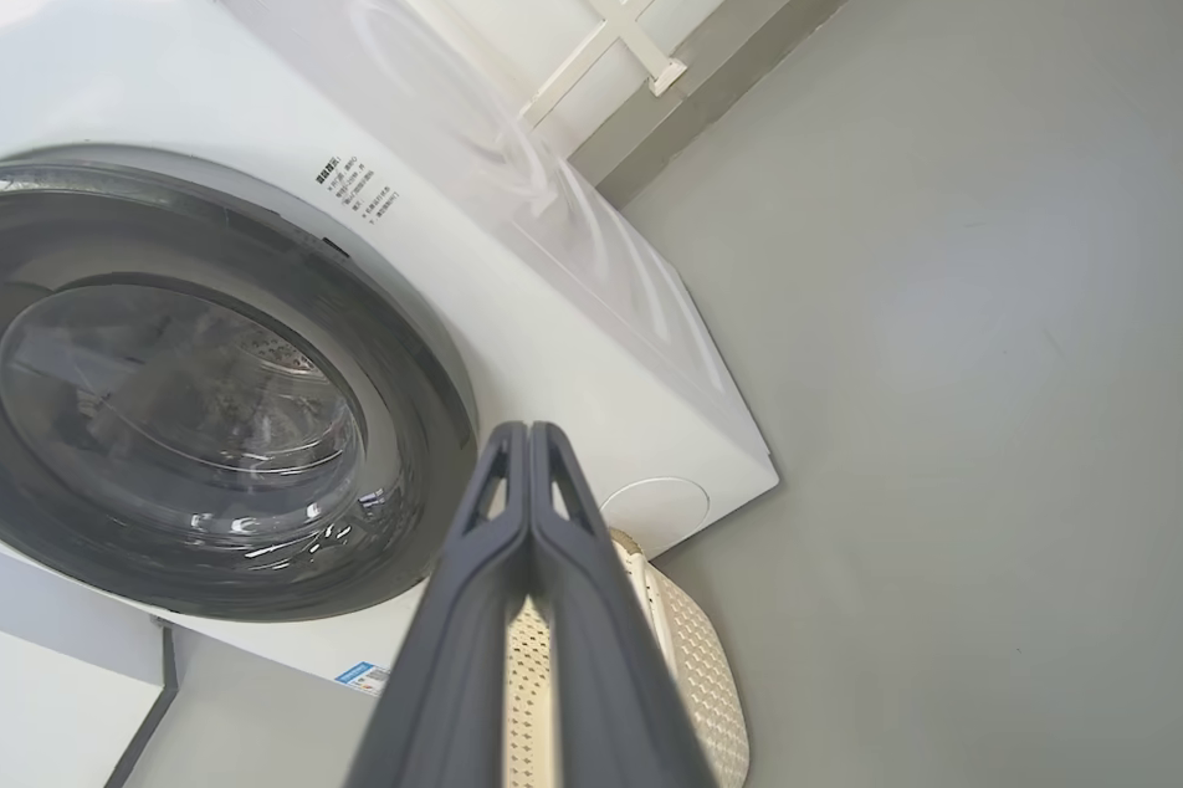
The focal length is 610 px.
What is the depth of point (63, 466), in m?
0.513
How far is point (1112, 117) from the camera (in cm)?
50.7
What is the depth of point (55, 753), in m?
1.391
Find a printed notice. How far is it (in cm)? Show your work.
Position in the image: (346, 177)
Edges: (328, 160), (386, 212)
Size in the image = sqrt((386 - 328)^2 + (212 - 160)^2) = 78 px
Physical size ≈ 4.5 cm
Distance from the camera = focal length * physical size / size in the image = 610 * 4.5 / 78 = 35.2 cm
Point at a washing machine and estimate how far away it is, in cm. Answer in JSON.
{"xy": [169, 257], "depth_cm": 36.0}
